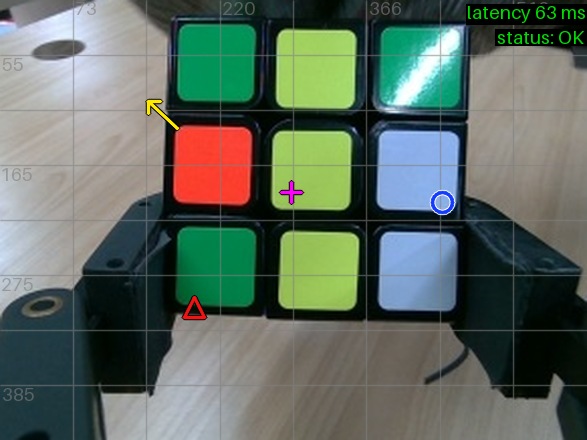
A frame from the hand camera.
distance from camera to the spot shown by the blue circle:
9 centimeters
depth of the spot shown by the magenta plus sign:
9 centimeters
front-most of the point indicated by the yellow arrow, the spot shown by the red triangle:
the spot shown by the red triangle
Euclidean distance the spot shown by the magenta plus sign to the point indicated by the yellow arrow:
29 centimeters
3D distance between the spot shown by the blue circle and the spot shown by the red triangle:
5 centimeters
